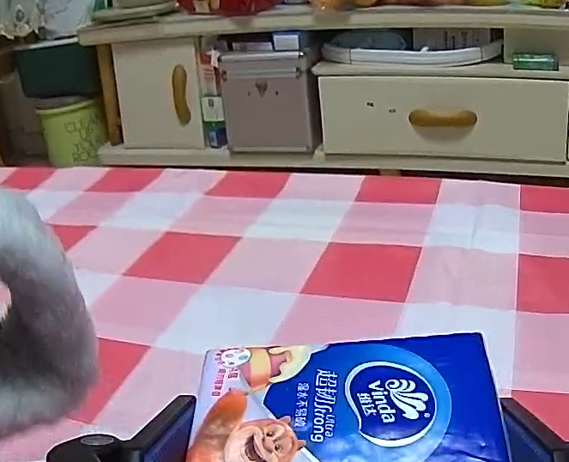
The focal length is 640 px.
The blue tissue pack located at (357, 441) is how far from the camera?
Options: 11.3cm | 5.3cm | 24.5cm | 2.4cm
Answer:
11.3cm
The spot at (340, 167) is how far from the camera?
Options: 32.3cm | 66.9cm | 286.6cm | 138.5cm
Answer:
138.5cm
The spot at (154, 446) is how far from the camera?
Options: 6.1cm | 10.8cm | 3.4cm
Answer:
10.8cm
The spot at (305, 48) is how far from the camera?
Options: 204.2cm | 499.7cm | 319.4cm | 130.5cm
Answer:
130.5cm
